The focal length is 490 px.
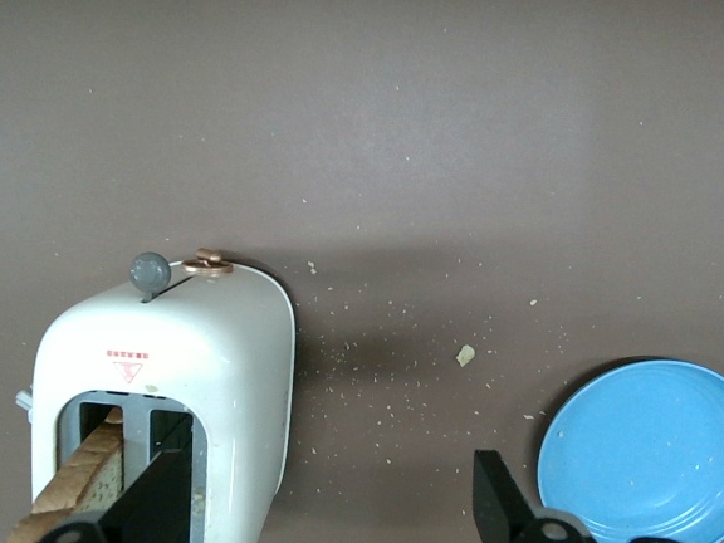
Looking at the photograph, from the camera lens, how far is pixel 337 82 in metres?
0.398

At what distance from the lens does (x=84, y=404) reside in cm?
28.4

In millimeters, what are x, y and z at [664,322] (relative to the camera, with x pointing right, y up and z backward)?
(266, -45, -425)

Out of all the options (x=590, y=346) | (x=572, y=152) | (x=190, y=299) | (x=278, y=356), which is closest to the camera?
(x=190, y=299)

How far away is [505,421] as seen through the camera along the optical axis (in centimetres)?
44.3

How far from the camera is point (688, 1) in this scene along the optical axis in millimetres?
383

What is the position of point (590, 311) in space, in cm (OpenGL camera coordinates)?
(20.0, -3.5, -42.5)

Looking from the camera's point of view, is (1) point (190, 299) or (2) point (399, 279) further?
(2) point (399, 279)

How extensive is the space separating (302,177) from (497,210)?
16.7cm

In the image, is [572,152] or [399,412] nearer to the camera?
[572,152]

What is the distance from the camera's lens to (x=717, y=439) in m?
0.434

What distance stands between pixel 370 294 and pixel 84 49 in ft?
1.022

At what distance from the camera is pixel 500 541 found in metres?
0.117

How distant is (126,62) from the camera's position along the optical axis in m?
0.399

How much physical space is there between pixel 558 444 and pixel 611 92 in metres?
0.307

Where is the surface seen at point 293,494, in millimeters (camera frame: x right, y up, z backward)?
(-65, -213, -460)

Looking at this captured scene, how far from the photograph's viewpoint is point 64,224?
0.422 metres

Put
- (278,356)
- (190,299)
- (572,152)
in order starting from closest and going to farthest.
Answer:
(190,299), (278,356), (572,152)

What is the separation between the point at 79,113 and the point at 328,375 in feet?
1.011

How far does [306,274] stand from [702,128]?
35.1cm

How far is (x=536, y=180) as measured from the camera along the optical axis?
408mm

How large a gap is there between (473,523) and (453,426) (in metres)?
0.103
